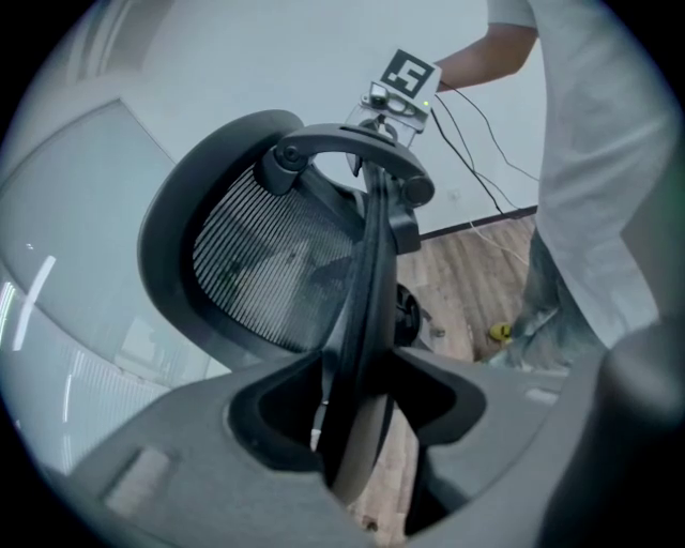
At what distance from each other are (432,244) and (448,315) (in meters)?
0.565

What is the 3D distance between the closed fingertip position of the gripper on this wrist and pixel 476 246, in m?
1.301

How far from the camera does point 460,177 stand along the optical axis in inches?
32.36

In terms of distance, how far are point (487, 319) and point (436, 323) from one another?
310 mm

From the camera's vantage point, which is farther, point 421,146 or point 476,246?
point 476,246

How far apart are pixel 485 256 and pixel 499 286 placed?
242 mm

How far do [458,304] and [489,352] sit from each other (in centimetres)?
33.7

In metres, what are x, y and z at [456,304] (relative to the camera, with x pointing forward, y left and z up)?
(0.886, -0.670, -0.193)

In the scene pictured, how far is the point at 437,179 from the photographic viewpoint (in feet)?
2.832

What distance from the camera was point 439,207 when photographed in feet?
3.299

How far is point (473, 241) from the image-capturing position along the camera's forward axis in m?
1.019

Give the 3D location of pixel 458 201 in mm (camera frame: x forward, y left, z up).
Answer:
(948, -769, 502)

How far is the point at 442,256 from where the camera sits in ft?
3.578

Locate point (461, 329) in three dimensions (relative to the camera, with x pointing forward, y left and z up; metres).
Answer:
(0.802, -0.660, -0.325)

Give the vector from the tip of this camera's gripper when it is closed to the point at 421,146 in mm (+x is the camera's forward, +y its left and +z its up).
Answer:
(626, -407, 783)

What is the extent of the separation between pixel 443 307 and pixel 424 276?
0.259m

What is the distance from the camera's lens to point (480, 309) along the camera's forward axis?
0.795 m

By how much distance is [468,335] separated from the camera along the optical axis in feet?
2.520

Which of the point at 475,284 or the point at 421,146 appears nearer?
the point at 421,146

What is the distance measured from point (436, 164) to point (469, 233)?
1.968ft

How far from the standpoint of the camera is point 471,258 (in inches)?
38.26

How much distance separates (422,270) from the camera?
1.107m
